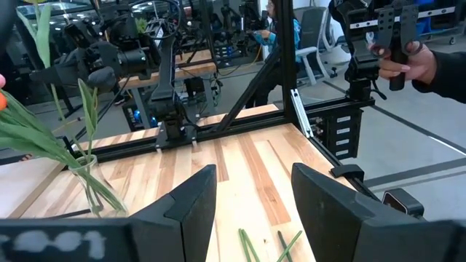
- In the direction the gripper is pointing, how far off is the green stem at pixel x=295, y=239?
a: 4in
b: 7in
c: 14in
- b: 7in
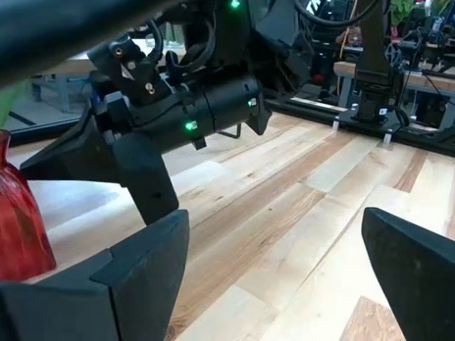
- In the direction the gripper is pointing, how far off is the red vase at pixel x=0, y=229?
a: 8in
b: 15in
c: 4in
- c: 4in
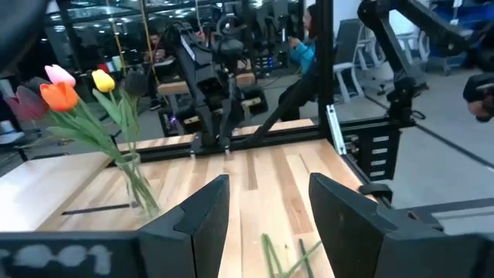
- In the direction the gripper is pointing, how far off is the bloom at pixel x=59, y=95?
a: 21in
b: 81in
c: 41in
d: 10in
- d: 10in
